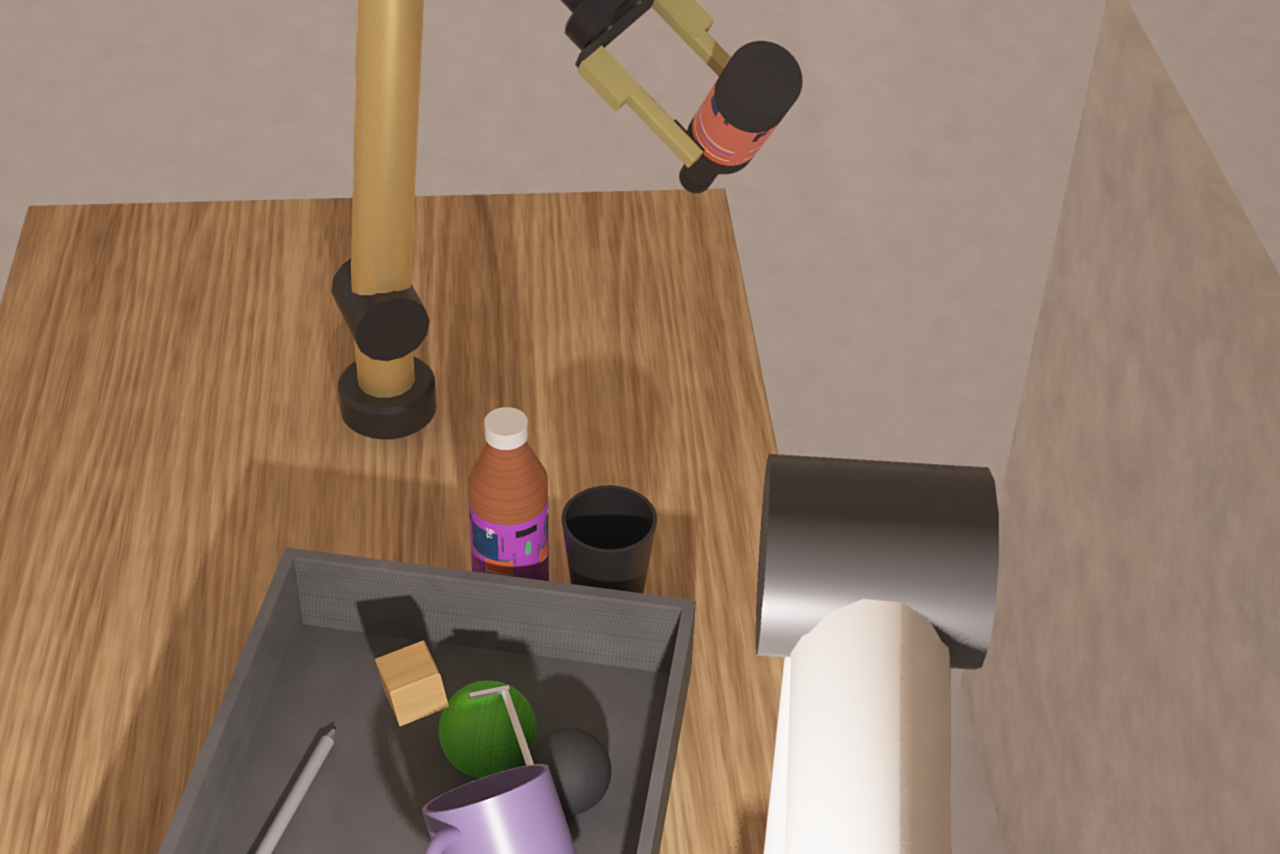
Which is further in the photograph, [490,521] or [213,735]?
[490,521]

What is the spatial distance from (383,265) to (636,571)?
320 mm

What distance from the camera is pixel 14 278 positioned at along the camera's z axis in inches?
66.83

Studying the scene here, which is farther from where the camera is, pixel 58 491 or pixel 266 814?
pixel 58 491

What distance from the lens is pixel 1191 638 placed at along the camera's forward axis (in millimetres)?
1581

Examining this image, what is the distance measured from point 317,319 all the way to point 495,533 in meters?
0.420

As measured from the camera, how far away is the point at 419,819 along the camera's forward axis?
125.9 cm

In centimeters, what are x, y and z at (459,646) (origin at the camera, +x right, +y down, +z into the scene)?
(-13.4, 16.2, 137.6)

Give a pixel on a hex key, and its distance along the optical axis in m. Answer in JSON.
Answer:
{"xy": [512, 714], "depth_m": 1.247}

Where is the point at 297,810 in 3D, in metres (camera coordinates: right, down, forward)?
(-0.232, 0.260, 1.262)

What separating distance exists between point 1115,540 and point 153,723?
920 mm

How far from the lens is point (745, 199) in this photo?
318.5 cm

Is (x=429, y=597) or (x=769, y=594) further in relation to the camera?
(x=429, y=597)

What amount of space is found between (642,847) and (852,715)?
1.483 ft

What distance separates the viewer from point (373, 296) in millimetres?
1463

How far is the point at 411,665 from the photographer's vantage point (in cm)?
125.0

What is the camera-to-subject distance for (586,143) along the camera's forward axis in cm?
330.2

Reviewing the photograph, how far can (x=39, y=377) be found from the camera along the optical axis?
1.595 m
